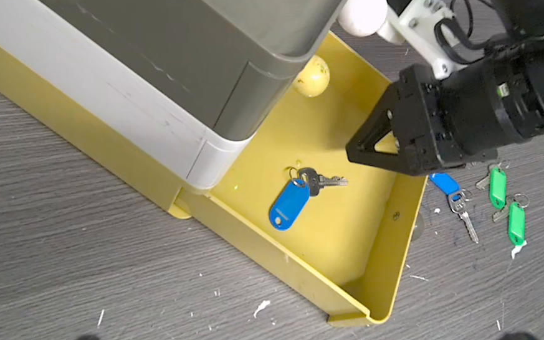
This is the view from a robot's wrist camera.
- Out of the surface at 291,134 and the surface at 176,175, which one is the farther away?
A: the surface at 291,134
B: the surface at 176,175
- A: the surface at 291,134
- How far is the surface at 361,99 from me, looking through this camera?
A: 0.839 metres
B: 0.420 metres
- B: 0.420 metres
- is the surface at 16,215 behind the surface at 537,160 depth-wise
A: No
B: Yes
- A: No
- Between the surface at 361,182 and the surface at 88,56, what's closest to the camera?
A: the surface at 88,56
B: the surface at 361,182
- A: the surface at 88,56
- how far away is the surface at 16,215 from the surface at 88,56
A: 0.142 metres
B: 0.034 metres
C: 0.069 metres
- A: 0.142 metres
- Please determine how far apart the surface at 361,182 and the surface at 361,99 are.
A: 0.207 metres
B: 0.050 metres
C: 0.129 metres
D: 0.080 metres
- D: 0.080 metres
